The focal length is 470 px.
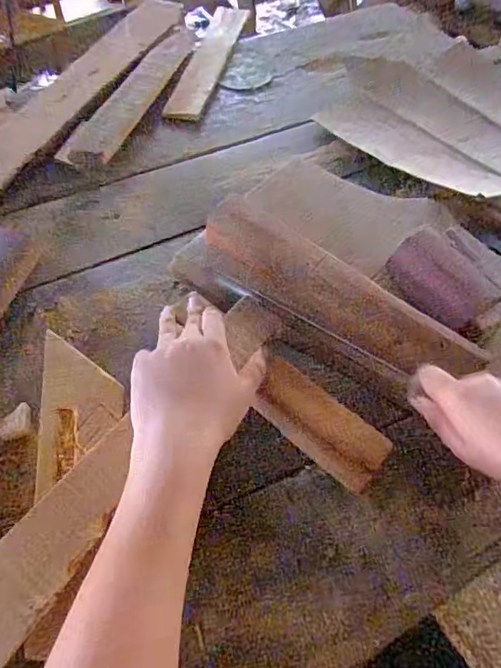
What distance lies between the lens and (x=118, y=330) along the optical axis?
0.455 m

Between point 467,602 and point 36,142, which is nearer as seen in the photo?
point 36,142

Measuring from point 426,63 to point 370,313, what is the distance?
592 mm

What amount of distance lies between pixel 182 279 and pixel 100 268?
0.324 ft

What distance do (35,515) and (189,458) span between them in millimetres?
99

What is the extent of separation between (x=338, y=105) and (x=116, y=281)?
444 mm

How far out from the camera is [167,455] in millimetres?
290

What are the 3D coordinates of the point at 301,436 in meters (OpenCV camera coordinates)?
(0.044, 0.088, 0.398)

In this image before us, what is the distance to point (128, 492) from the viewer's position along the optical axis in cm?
28.1

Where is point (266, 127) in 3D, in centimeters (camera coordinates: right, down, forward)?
(2.3, -29.9, 67.2)

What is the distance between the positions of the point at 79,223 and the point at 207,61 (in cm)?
40.8

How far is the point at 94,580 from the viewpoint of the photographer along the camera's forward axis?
9.80 inches

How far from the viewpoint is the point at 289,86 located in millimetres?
736

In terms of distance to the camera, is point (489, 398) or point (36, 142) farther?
point (36, 142)

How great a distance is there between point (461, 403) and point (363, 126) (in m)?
0.484

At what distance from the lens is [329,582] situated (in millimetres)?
370

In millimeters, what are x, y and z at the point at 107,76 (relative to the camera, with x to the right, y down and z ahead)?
(-215, -388, 702)

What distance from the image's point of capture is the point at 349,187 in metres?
0.558

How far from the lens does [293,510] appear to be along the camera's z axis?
1.258 feet

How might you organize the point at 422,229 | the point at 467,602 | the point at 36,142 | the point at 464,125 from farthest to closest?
the point at 467,602
the point at 464,125
the point at 36,142
the point at 422,229

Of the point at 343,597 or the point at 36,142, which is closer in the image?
the point at 343,597

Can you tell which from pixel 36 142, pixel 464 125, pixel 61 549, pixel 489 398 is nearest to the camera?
pixel 61 549

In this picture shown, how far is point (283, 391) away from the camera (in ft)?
1.321
